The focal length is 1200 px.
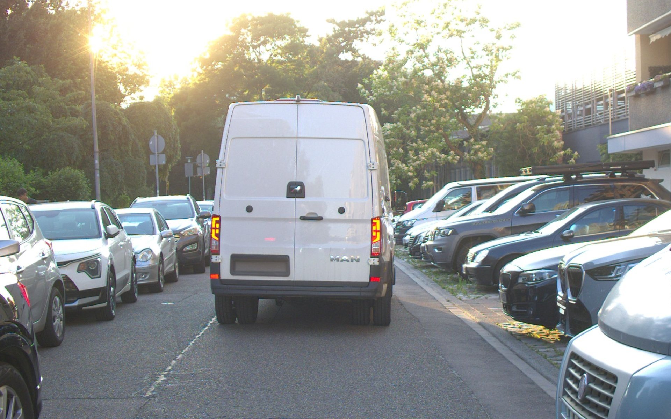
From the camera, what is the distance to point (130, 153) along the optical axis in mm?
46961

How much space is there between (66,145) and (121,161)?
230cm

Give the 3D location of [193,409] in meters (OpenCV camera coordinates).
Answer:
(-1.01, 1.47, 8.68)

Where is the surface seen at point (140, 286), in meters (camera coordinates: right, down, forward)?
(-2.80, 1.18, 17.42)

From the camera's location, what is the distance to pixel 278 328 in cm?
1390

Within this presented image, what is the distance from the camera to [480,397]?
30.3 ft

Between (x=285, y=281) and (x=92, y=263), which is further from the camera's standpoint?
(x=92, y=263)

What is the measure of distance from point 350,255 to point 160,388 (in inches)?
147

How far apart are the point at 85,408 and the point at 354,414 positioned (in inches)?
78.5

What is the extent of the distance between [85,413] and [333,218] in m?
4.93

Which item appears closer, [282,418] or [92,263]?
[282,418]

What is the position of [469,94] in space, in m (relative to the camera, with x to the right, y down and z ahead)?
(7.40, -5.99, 64.90)

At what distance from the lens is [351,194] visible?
1297cm

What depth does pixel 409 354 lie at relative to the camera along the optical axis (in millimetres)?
11715

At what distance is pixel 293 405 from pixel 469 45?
59940 millimetres

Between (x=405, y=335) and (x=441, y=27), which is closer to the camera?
(x=405, y=335)

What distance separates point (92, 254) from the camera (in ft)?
48.0

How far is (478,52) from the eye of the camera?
66017 mm

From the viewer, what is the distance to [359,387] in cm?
958

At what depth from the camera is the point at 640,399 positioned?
4585mm

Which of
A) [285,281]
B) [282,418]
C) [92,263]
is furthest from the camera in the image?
[92,263]

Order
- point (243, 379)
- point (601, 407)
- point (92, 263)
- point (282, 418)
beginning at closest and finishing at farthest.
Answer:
point (601, 407) < point (282, 418) < point (243, 379) < point (92, 263)

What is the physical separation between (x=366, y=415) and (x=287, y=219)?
475cm
